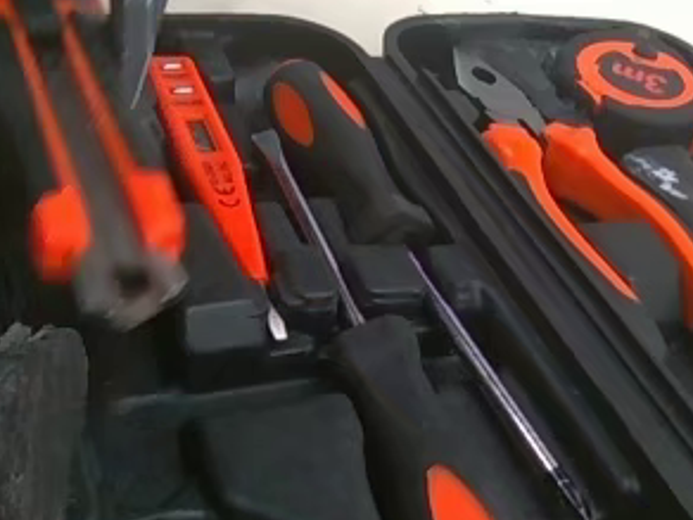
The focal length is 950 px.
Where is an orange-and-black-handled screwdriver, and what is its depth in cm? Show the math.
Pixel: (323, 127)
Endpoints: (308, 180), (374, 138)
Apparent size = √((374 - 308)² + (180 - 138)²) = 78 px
Actual size ≈ 2.4 cm
Depth = focal length × actual size / apparent size = 950 × 2.4 / 78 = 29.2 cm
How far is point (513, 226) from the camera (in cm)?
27.0
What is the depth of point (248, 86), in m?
0.323
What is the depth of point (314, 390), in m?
0.223
